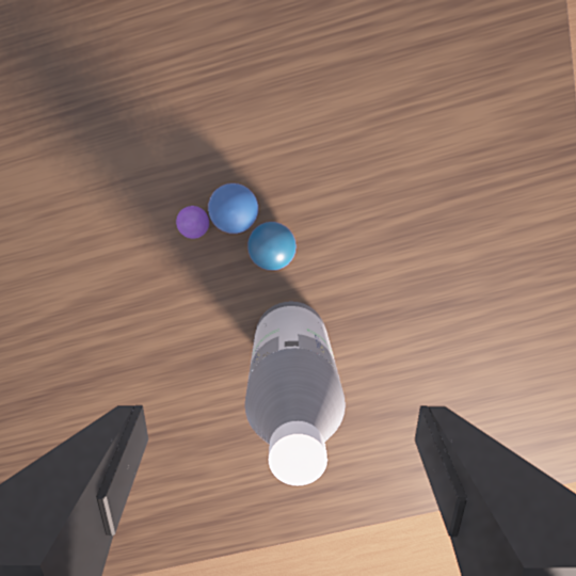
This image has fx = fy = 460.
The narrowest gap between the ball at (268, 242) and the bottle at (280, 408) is 3.5 centimetres.
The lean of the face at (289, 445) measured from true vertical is 90 deg.
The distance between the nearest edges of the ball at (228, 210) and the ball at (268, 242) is 0.4 centimetres.
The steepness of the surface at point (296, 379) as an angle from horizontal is 63 deg.
